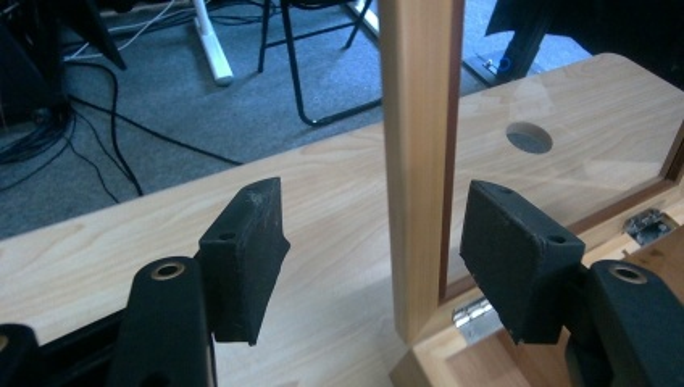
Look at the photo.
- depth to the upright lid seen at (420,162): 131mm
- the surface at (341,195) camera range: 320mm
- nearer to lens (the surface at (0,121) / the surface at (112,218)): The surface at (112,218)
